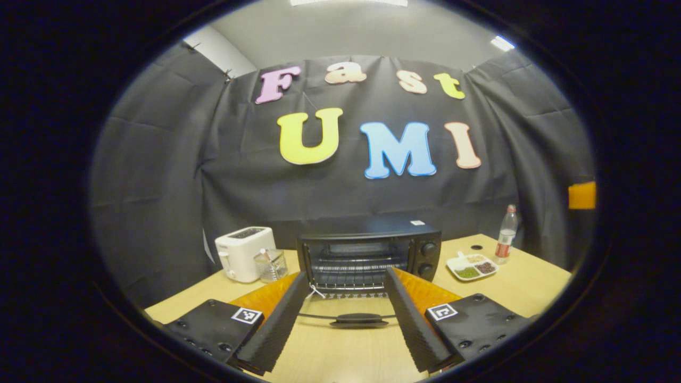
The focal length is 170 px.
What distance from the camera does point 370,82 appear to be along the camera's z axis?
84.0 cm

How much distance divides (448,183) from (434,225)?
25.3 cm

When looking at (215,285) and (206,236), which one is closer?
(215,285)

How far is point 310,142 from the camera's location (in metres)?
0.837

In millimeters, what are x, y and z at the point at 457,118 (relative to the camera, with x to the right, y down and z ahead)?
(716, -530, 768)

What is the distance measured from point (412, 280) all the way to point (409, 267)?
13.06 inches

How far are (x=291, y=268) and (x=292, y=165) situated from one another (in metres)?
0.542

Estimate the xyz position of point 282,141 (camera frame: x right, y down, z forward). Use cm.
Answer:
(-30.9, -31.5, 82.6)

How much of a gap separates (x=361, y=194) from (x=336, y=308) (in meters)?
0.568

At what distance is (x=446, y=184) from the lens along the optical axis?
0.748m

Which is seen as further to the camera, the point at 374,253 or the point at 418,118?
the point at 418,118

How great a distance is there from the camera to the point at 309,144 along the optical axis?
2.746 feet

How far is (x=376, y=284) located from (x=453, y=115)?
1089 mm

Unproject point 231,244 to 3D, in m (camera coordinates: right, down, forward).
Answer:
(-0.348, 0.182, 0.435)

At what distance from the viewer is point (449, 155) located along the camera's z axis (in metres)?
0.755

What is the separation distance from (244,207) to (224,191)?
0.176m

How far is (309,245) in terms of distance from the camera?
16.72 inches

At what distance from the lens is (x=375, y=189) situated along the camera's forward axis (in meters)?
0.788

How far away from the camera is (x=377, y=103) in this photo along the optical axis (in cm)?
82.2

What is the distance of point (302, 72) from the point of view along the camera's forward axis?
904 millimetres
